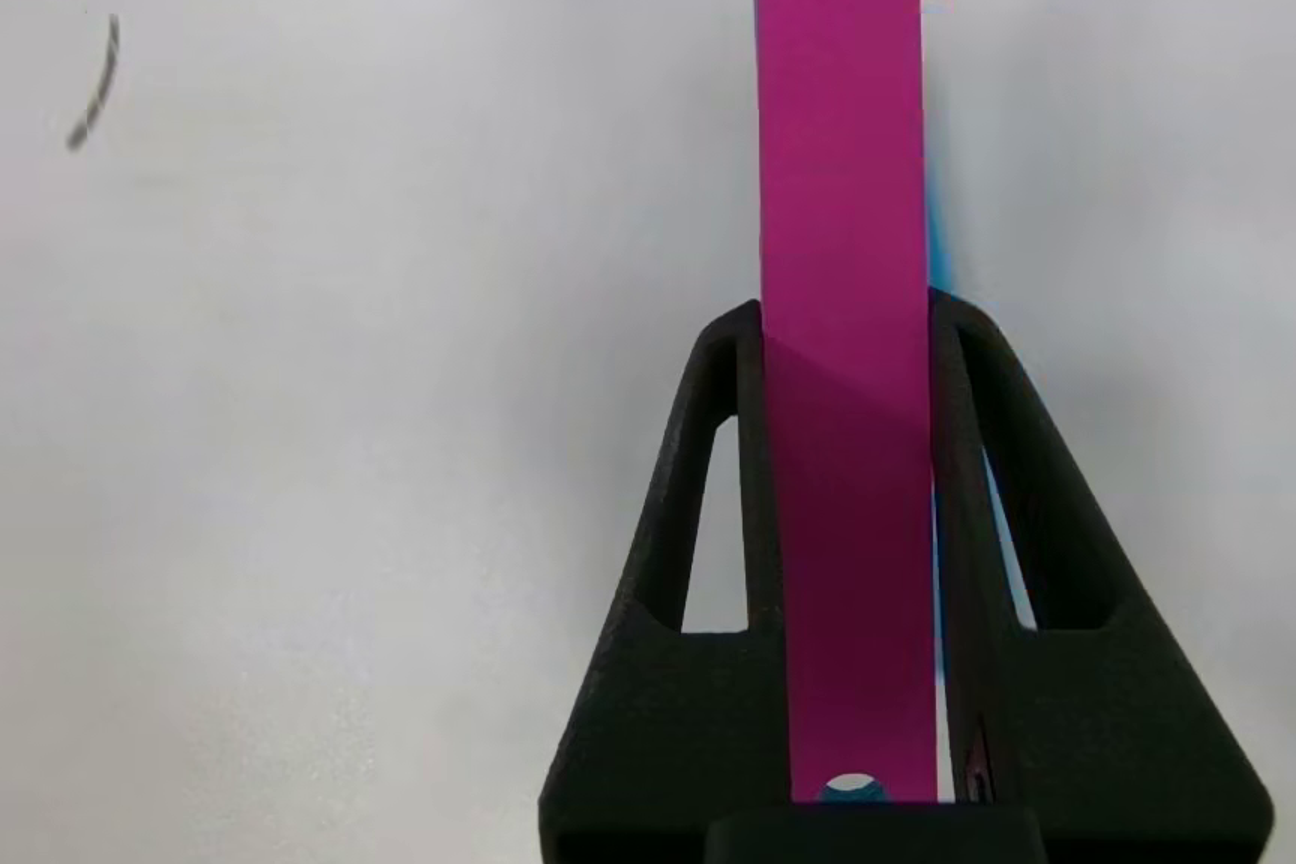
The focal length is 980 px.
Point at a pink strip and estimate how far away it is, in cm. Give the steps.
Position in the image: (842, 123)
Endpoints: (761, 313), (928, 309)
Apparent span = √((928 - 761)² + (313 - 309)²) = 167 px
Actual span ≈ 2.1 cm
Distance from the camera = focal length · actual span / apparent span = 980 · 2.1 / 167 = 12.3 cm
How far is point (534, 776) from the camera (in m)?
0.176
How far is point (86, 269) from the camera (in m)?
0.189
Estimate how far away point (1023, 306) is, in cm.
18.8
